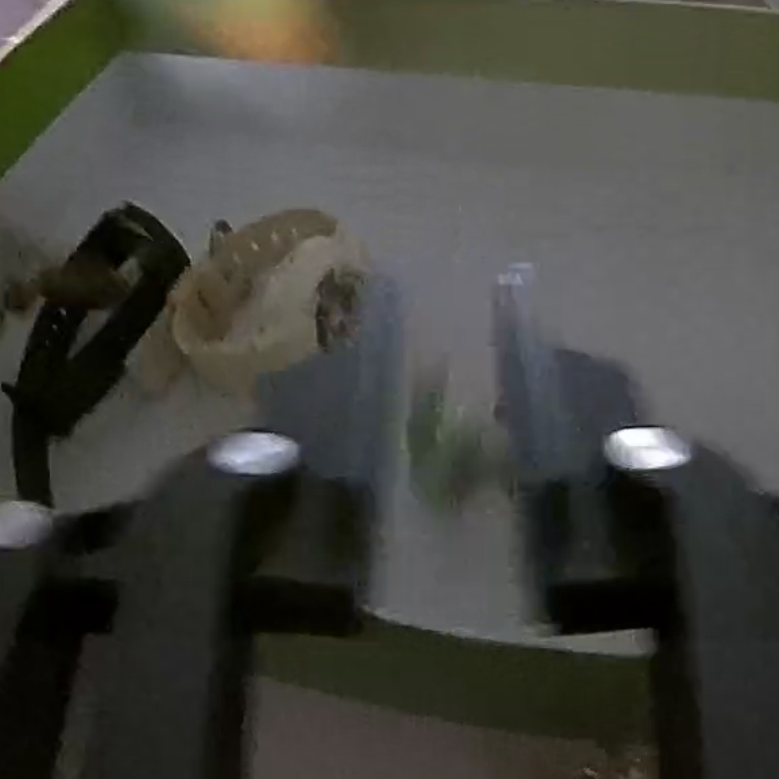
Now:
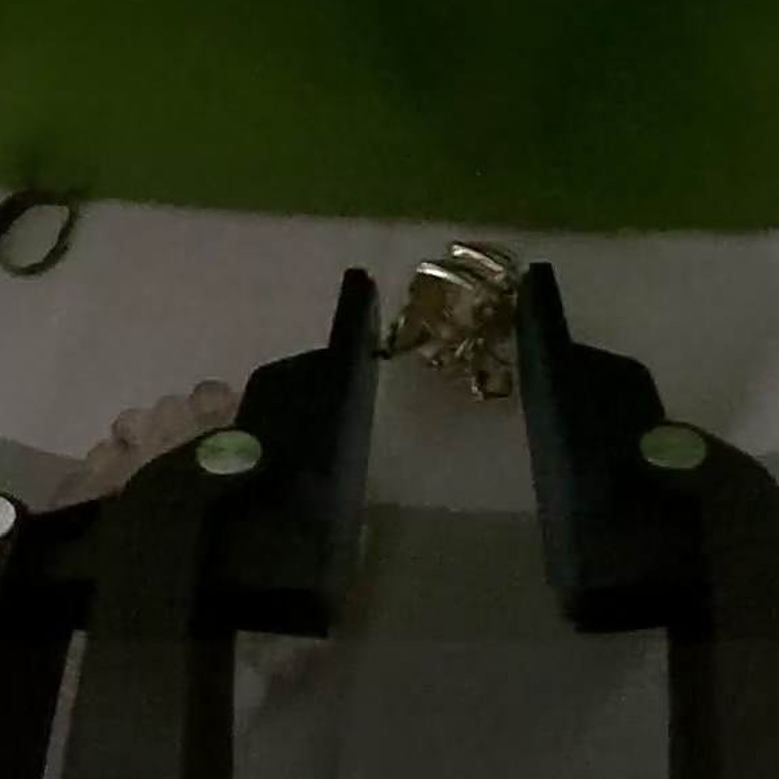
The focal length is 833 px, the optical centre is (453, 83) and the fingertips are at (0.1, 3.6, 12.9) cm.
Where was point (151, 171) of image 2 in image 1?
[271, 650]
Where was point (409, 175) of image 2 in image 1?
[521, 694]
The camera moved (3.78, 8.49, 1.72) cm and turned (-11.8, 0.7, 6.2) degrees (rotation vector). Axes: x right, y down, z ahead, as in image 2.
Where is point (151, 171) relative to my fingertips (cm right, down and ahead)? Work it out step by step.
In image 1: (271, 650)
Lens distortion: too large to triangulate
Estimated depth ~ 15.5 cm
Right of the camera ~ -5.9 cm
Down from the camera ~ 1.7 cm
From the fingertips = (right, down, depth) - fingertips = (-5.9, 1.7, 15.5) - (0.1, 3.6, 12.9) = (-6.0, -1.9, 2.6) cm
If I closed now, would that point be between the fingertips? no
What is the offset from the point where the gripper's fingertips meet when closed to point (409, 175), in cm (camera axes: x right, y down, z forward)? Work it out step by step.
In image 1: (521, 694)
Lens distortion: too large to triangulate
Estimated depth ~ 14.3 cm
Right of the camera = (x - centre x) * depth / focal length = (409 - 453) * 14.3 / 833 = -0.8 cm
Down from the camera = (y - centre y) * depth / focal length = (175 - 83) * 14.3 / 833 = 1.6 cm
From the fingertips = (right, down, depth) - fingertips = (-0.8, 1.6, 14.3) - (0.1, 3.6, 12.9) = (-0.9, -2.0, 1.4) cm
If I closed now, would that point be between the fingertips? no
